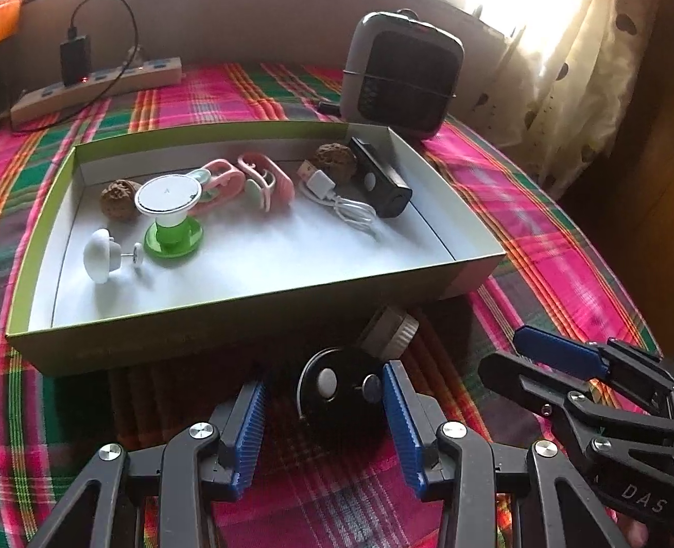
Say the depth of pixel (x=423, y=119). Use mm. 300 millimetres
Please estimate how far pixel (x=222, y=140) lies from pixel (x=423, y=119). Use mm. 212 millimetres
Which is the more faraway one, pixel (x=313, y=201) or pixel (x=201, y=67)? pixel (x=201, y=67)
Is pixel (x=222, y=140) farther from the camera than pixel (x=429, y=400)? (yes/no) yes
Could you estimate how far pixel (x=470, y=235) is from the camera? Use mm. 188 millimetres
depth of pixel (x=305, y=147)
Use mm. 228 millimetres
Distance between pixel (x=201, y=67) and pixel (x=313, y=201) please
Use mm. 392 millimetres
